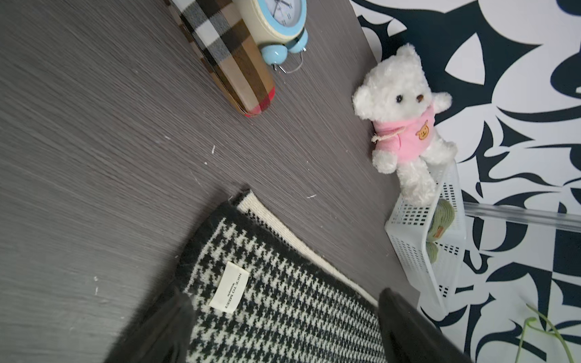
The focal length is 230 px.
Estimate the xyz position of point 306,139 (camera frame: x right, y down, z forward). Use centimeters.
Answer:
(2.6, -6.5, 37.8)

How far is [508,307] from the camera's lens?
710 millimetres

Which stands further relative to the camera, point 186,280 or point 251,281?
point 251,281

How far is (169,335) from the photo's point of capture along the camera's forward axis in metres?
0.08

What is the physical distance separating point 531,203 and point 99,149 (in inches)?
43.63

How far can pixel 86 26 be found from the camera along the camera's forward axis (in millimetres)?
185

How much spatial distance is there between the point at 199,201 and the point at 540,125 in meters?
0.74

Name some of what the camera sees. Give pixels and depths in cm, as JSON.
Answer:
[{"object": "white label", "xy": [229, 287], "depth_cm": 28.6}]

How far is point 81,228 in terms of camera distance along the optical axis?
0.19 metres

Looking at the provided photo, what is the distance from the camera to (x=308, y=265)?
15.24 inches

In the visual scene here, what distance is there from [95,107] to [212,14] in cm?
13.6

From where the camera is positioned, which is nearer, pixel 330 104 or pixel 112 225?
pixel 112 225

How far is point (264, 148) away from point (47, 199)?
22.4cm

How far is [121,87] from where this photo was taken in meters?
0.20

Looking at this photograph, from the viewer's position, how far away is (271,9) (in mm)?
253

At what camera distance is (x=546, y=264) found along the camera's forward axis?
0.70m

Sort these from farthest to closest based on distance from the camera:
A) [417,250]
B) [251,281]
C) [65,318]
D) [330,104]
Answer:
[417,250] > [330,104] > [251,281] > [65,318]

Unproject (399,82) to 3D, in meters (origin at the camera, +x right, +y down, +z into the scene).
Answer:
(0.197, -0.170, 0.423)
